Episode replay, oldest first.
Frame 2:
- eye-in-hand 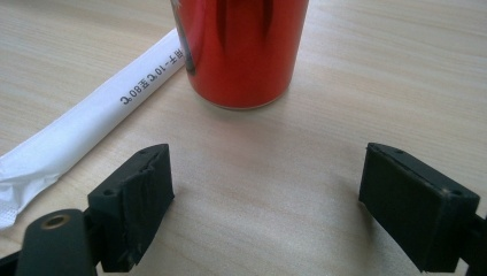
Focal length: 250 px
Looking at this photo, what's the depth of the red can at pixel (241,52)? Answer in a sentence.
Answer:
The red can at pixel (241,52) is at a depth of 9.9cm.
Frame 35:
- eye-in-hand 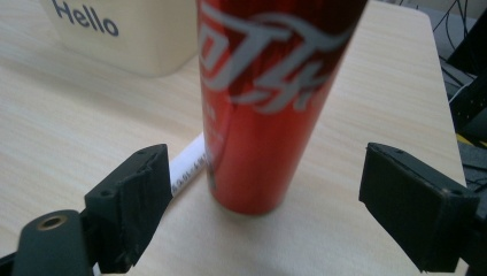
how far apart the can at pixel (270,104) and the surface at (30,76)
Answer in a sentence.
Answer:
The segment joining the can at pixel (270,104) and the surface at (30,76) has a length of 25.6cm.
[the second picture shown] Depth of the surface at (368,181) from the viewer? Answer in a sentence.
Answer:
The estimated depth of the surface at (368,181) from the camera is 8.8cm.
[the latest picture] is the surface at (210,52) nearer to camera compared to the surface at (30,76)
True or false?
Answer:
true
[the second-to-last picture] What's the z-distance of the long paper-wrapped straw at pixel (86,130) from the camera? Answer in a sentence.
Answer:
The long paper-wrapped straw at pixel (86,130) lies at roughly 11.3cm from the camera.
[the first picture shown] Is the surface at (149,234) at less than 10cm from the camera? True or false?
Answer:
true
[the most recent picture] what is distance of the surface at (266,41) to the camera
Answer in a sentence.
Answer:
Relative to the camera, the surface at (266,41) sits at a depth of 7.1cm.
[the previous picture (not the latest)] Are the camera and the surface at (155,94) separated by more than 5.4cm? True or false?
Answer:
true
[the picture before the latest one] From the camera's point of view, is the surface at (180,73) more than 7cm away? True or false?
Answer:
true
